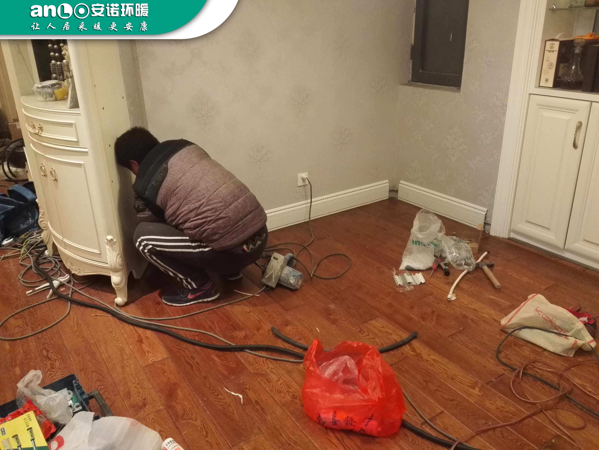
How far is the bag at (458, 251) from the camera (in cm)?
287.0
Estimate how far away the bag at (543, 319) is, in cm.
224.6
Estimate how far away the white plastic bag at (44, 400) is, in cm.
177.5
